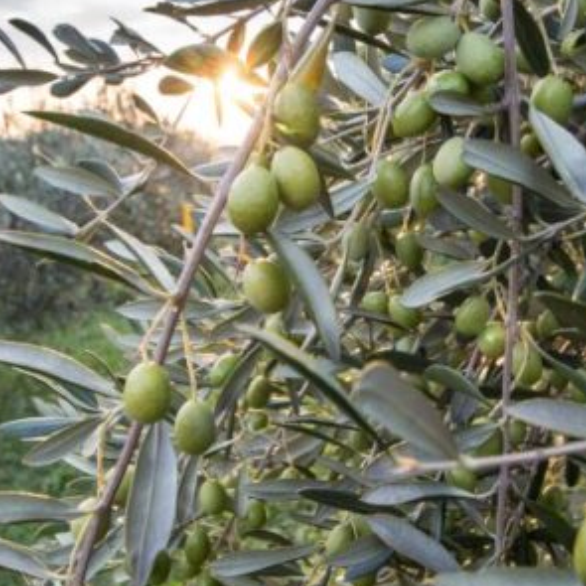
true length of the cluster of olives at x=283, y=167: 0.06 metres
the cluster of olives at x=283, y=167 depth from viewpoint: 0.38 metres
